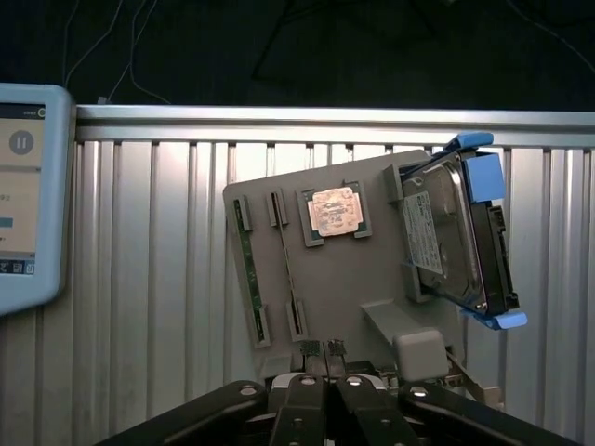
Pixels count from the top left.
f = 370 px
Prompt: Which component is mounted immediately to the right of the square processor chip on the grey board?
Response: A hard drive with blue parts at its corners is mounted to the right of the processor chip.

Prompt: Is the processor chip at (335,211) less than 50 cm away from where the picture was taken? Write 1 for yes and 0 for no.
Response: 1

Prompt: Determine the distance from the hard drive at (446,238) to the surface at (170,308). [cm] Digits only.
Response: 27.3

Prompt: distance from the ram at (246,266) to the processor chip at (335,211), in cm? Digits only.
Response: 9.8

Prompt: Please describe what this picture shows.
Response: A black robotic gripper is positioned before a grey board that holds computer components, which rests on a ridged metal surface beside a device with a screen.

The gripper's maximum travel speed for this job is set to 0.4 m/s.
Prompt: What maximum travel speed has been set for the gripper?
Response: The maximum travel speed has been set to 0.4 m/s.

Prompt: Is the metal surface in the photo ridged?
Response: Yes, the metal surface is ridged.

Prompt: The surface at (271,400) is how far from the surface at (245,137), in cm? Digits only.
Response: 30.9

